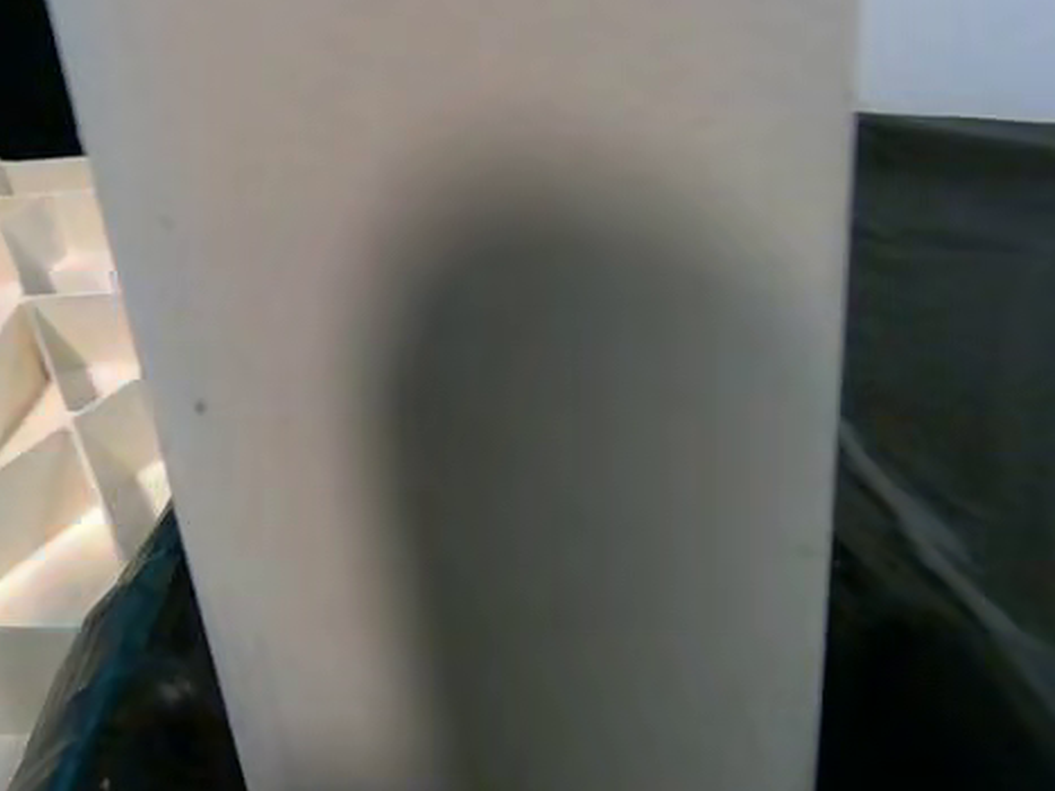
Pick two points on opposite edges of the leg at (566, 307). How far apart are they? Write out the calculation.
True size ≈ 4.5 cm
Edge pixels: (127, 307), (843, 307)
Size in the image = 843 - 127 = 716 px
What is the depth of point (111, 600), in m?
0.064
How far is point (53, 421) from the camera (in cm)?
31.3
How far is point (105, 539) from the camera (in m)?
0.268
